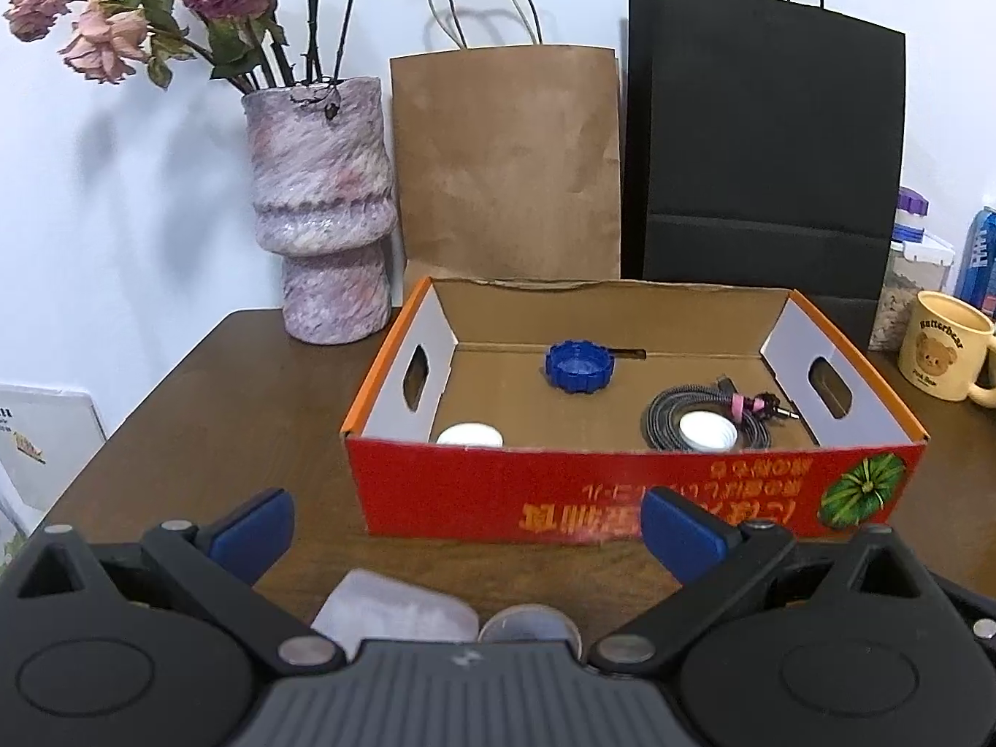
Pushing the small round lid to the black bag at x=764, y=148 moves it, in depth from the camera, farther
The black bag at x=764, y=148, when compared with the blue cap at x=580, y=367 in the photo, sits on the right.
Which way the small round lid moves to reach the black bag at x=764, y=148, left or right in the image: right.
Carrying the black bag at x=764, y=148 to the brown paper bag at x=509, y=163 means a horizontal move to the left in the frame.
the depth move for the small round lid to reach the brown paper bag at x=509, y=163, relative to the camera, is farther
Toward the blue cap at x=580, y=367, the black bag at x=764, y=148 must move in the image in this vertical direction: down.
